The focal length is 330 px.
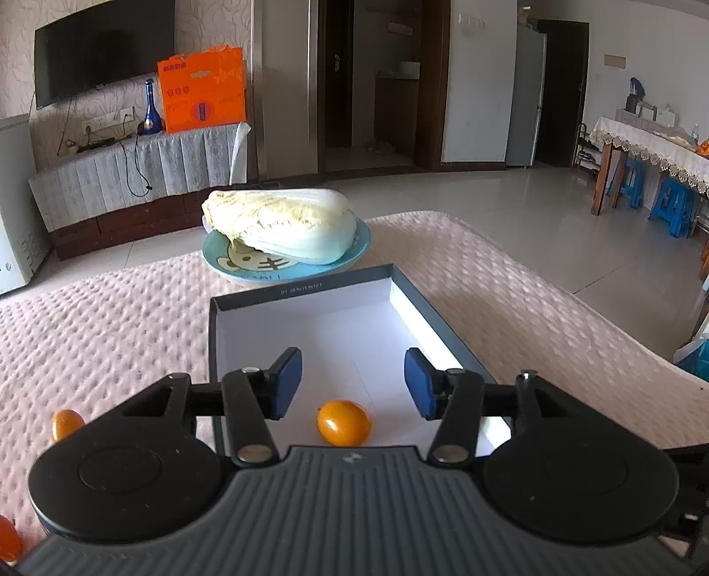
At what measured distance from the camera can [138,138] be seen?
51.19 inches

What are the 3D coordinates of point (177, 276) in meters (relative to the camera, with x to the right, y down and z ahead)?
(-0.215, -0.002, 0.364)

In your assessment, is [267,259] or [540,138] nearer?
[267,259]

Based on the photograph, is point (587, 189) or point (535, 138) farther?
point (535, 138)

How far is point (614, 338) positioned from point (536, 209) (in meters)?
2.10

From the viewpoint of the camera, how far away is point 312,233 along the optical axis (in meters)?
0.34

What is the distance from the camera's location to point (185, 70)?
113.4 centimetres

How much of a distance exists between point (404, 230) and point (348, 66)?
316.4cm

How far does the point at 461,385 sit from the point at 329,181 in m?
2.33

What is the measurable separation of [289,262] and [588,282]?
1.50 meters

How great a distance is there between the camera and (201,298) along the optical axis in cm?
33.3

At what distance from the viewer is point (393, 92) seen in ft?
9.36

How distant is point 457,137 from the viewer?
2.46 meters

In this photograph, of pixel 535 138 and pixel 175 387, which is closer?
pixel 175 387

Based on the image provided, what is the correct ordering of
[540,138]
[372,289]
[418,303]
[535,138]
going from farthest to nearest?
[540,138]
[535,138]
[372,289]
[418,303]

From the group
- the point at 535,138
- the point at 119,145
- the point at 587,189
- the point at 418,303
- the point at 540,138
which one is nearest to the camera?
the point at 418,303

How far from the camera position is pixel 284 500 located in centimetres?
4.6

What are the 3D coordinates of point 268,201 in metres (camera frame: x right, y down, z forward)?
(-0.096, -0.086, 0.359)

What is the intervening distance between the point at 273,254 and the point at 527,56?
126.50 inches

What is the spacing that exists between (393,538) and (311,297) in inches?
10.47

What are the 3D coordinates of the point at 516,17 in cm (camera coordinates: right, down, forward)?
(142.5, -227.1, 193.1)

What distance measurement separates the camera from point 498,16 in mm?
1895

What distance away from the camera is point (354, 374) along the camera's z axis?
0.25 meters
